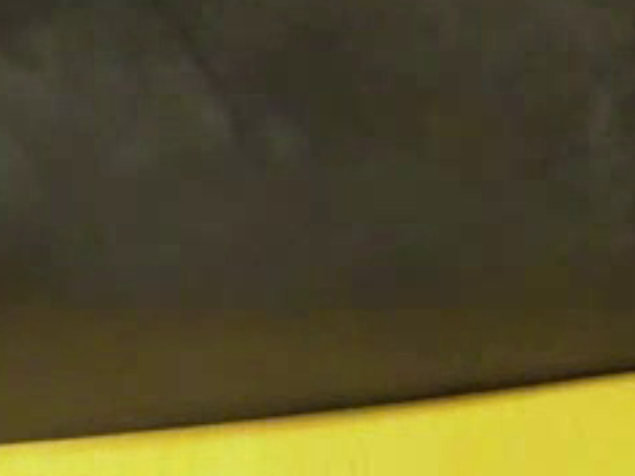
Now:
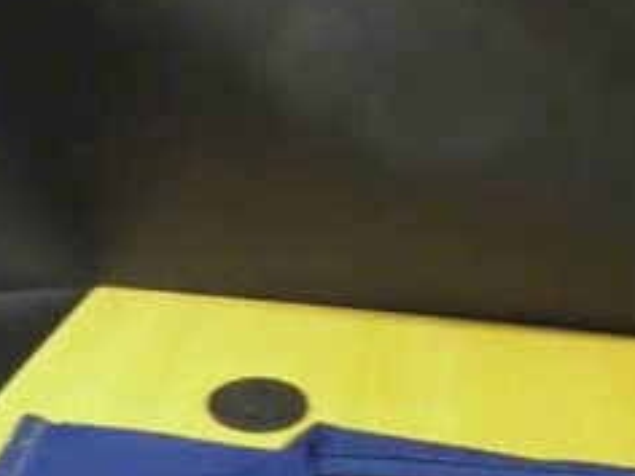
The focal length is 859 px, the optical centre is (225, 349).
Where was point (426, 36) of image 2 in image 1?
[101, 128]
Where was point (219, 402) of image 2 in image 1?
out of view
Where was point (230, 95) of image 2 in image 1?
out of view
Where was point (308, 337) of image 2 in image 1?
out of view
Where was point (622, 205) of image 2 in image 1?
[406, 261]
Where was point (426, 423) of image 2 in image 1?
out of view
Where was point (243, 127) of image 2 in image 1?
out of view
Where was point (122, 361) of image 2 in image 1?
out of view
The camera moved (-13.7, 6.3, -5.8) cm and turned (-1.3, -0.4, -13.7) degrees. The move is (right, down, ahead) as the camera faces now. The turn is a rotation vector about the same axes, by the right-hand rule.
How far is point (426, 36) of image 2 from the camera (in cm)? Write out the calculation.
Match in image 1: (101, 128)
Lens distortion: too large to triangulate
Depth: about 44.2 cm
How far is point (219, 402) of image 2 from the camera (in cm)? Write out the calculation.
Match in image 1: out of view, so can't triangulate
Depth: about 46.8 cm
